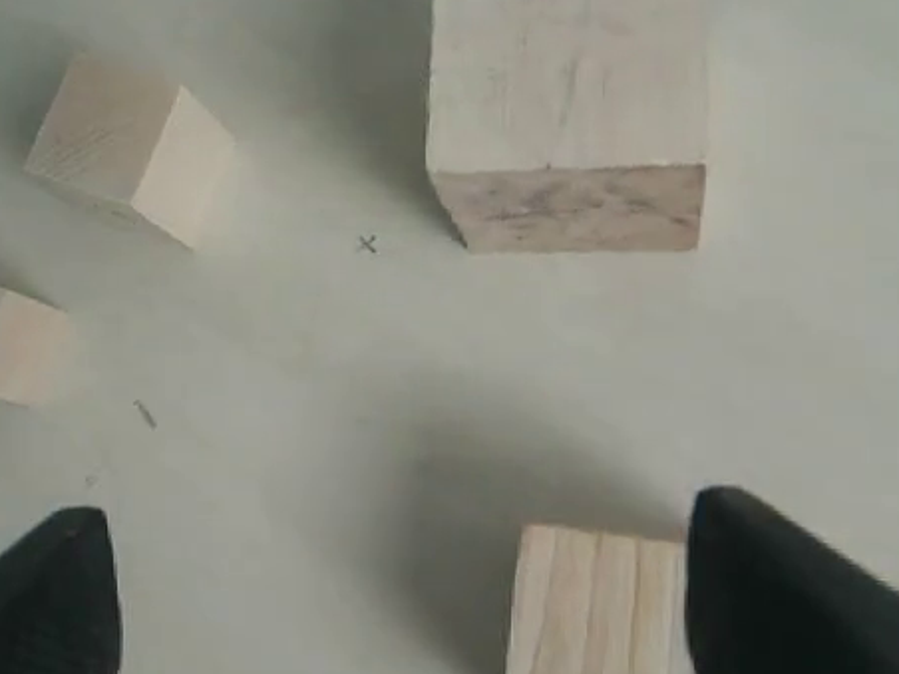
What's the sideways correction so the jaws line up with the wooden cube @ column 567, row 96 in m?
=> Measured left/right from the fingertips, the wooden cube @ column 567, row 96 sits 0.051m right.
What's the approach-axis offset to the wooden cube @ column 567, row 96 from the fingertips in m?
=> Along where the gripper points, the separation between its tips and the wooden cube @ column 567, row 96 is 0.172m.
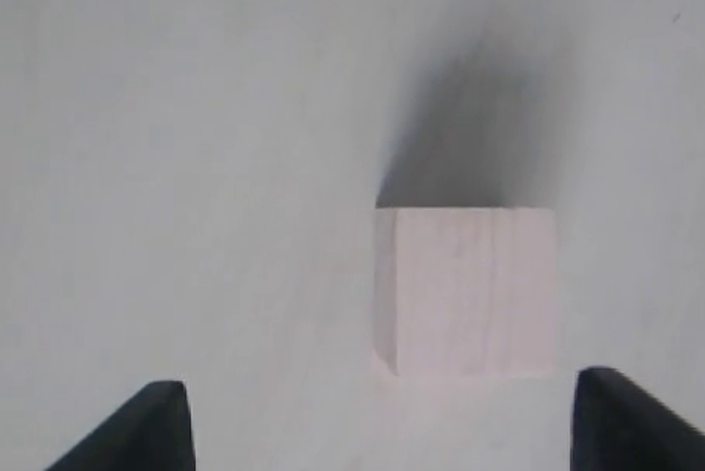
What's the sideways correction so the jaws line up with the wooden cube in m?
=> Measured left/right from the fingertips, the wooden cube sits 0.021m right.
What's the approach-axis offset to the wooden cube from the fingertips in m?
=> Along where the gripper points, the separation between its tips and the wooden cube is 0.061m.
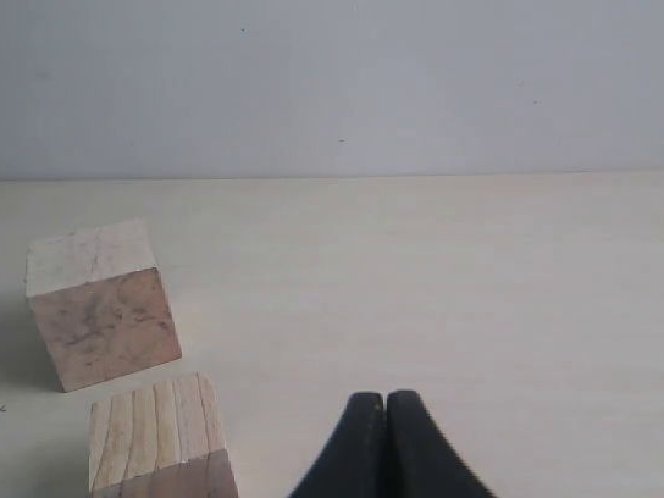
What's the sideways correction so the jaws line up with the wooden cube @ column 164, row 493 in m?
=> Measured left/right from the fingertips, the wooden cube @ column 164, row 493 sits 0.097m left.
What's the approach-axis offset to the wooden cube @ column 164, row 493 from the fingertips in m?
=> Along where the gripper points, the separation between its tips and the wooden cube @ column 164, row 493 is 0.126m.
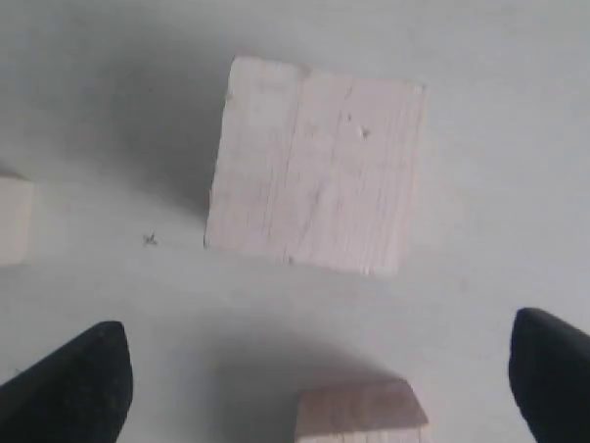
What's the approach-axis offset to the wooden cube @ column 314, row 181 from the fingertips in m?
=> Along where the gripper points, the separation between its tips and the wooden cube @ column 314, row 181 is 0.077m.
